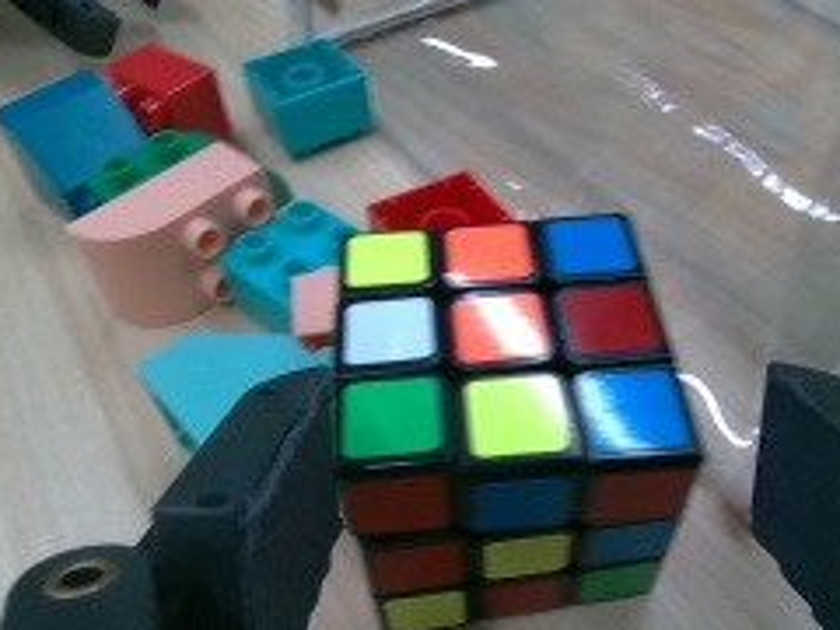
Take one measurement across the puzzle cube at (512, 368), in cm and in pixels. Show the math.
Actual size: about 7.6 cm
Edges: (502, 226), (530, 610)
Size in pixels = sqrt((530 - 502)^2 + (610 - 226)^2) = 385 px
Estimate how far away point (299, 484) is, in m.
0.080
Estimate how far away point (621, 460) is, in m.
0.118
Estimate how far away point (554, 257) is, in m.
0.145
